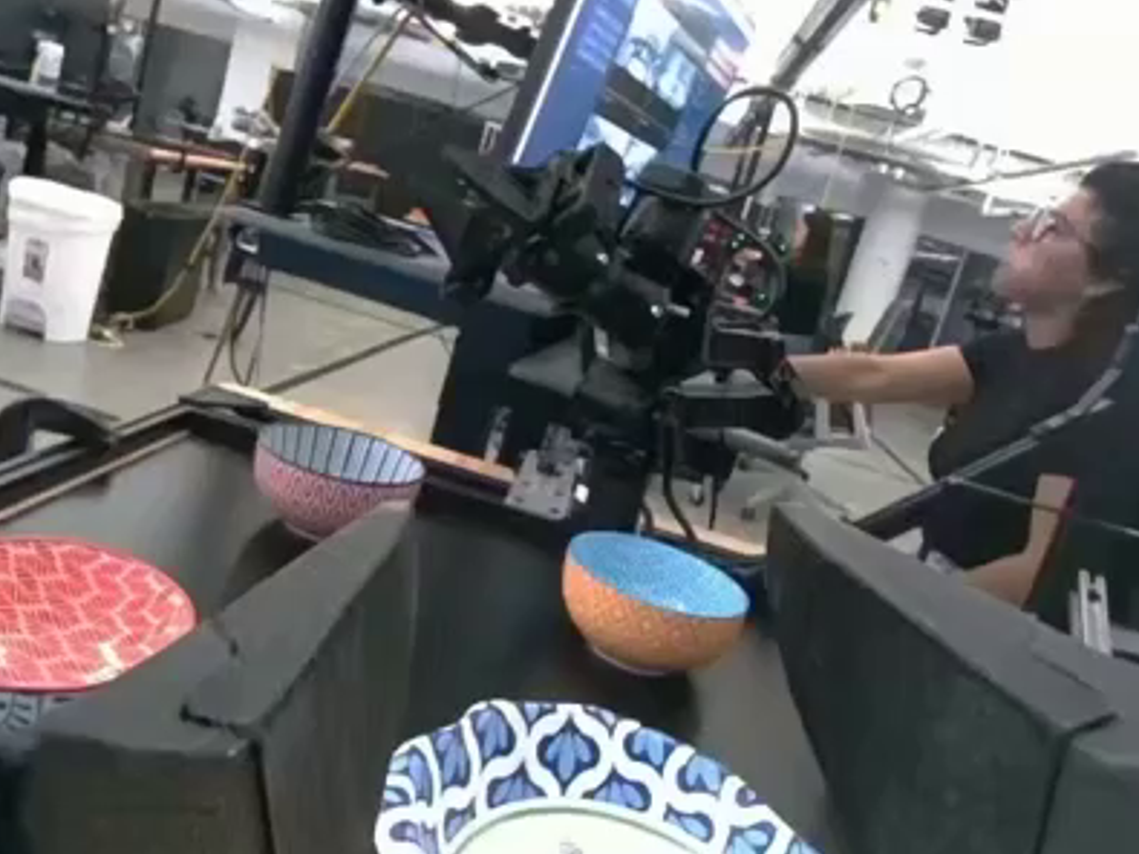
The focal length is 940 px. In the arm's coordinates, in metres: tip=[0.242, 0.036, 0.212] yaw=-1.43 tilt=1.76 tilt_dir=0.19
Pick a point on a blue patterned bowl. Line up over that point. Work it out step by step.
Blue patterned bowl: at (543, 797)
Going straight down, the gripper lands: below the image
Error right in the image ≈ 0.060 m
Error up in the image ≈ 0.270 m
Image right, in the arm's axes = (cos(yaw), sin(yaw)) = (cos(-1.43), sin(-1.43)) = (0.140, -0.990)
Image up, in the arm's axes = (-sin(yaw), cos(yaw)) = (0.990, 0.140)
Move = error right × image right + error up × image up = 0.060 × (0.140, -0.990) + 0.270 × (0.990, 0.140) = (0.276, -0.022) m
Goal = tip + move = (0.242, 0.036) + (0.276, -0.022) = (0.518, 0.014) m
Distance to move = √(0.276² + (-0.022)²) = 0.277 m
Lined up before moving (within 0.02 m)? 0.277 ≥ 0.02, so no
